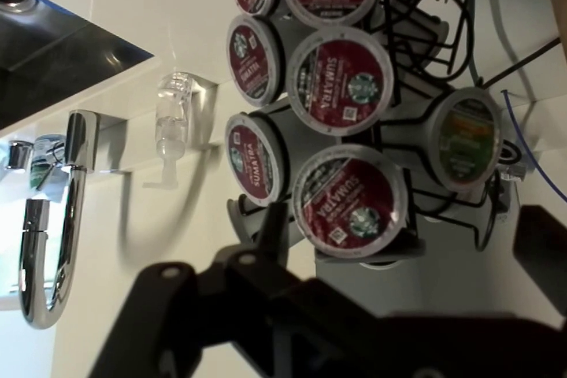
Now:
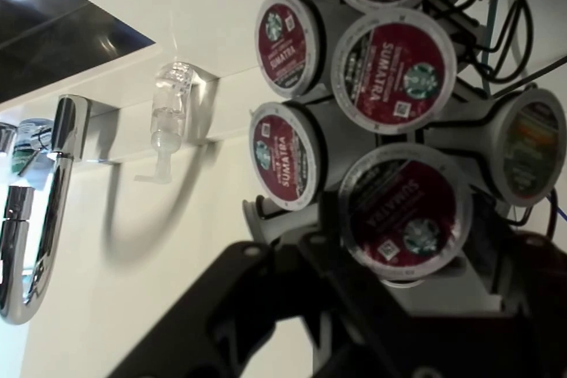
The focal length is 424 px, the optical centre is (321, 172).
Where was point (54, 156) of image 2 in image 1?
[68, 169]
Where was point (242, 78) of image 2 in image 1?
hidden
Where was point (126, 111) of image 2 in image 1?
[133, 122]
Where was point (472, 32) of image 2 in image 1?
[433, 30]
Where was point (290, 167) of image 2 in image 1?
[259, 169]
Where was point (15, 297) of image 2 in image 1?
[38, 304]
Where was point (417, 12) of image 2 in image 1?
[355, 29]
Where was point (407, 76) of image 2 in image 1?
[350, 84]
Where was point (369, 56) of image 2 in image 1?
[317, 70]
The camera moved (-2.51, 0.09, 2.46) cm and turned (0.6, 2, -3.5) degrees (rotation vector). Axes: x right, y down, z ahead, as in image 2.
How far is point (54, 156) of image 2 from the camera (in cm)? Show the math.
Same point in image 1: (68, 169)
Lens distortion: small
With the camera's turn undone = (68, 169) rotated by (-0.6, -2, 3.5) degrees = (48, 157)
Disparity in x = 48 - 54 = -6 px, too small to triangulate
Depth ≈ 72.3 cm
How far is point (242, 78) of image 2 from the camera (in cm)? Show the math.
Same point in image 1: hidden, so can't triangulate
Depth ≈ 66.3 cm
